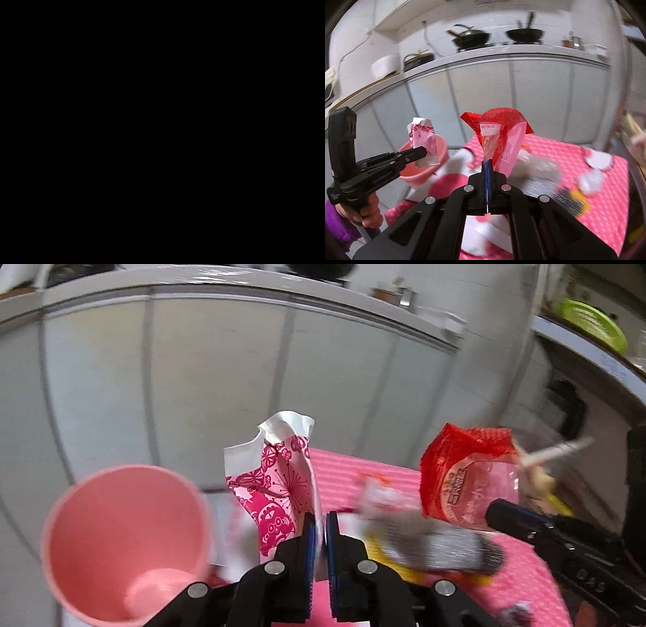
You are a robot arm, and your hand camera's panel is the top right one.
camera depth of the spot at [506, 199]: 7.2cm
camera depth of the spot at [410, 198]: 22.3cm
camera depth of the spot at [537, 165]: 19.8cm
camera depth of the spot at [516, 35]: 68.8cm
